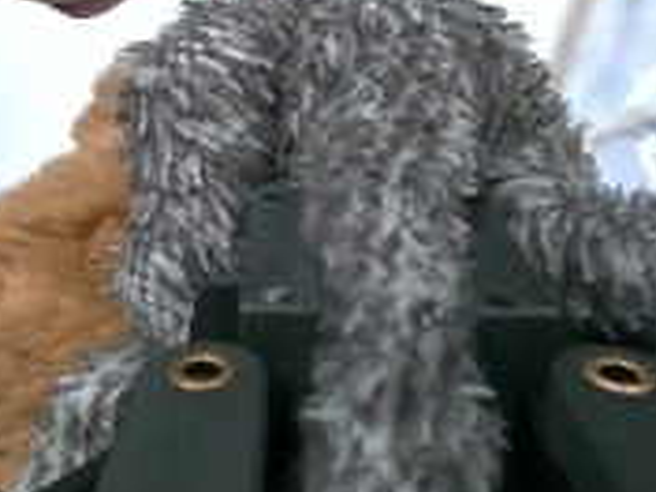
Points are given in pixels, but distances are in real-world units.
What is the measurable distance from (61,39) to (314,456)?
1.556 feet

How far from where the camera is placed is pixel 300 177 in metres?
0.093

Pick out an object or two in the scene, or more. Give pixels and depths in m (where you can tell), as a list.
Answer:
- grey fuzzy cloth (389, 165): 0.085 m
- brown toy (24, 296)

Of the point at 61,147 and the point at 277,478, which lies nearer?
the point at 277,478

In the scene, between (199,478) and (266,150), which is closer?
(199,478)

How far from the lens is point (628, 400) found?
0.069 meters

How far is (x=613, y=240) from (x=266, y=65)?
0.047 meters

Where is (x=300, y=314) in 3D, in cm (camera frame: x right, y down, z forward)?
(-0.3, 0.6, 7.5)

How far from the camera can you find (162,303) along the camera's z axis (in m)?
0.092

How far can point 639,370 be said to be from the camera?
0.240 feet

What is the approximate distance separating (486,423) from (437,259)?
0.016 metres

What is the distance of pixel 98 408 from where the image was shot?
0.282ft

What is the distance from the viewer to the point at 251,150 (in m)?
0.098

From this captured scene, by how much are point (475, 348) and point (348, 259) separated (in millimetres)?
15

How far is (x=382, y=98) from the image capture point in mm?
91

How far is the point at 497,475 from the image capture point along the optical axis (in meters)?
0.070

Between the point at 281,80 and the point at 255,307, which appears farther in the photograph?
the point at 281,80

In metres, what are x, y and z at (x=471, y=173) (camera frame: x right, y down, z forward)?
(0.015, -0.008, 0.089)
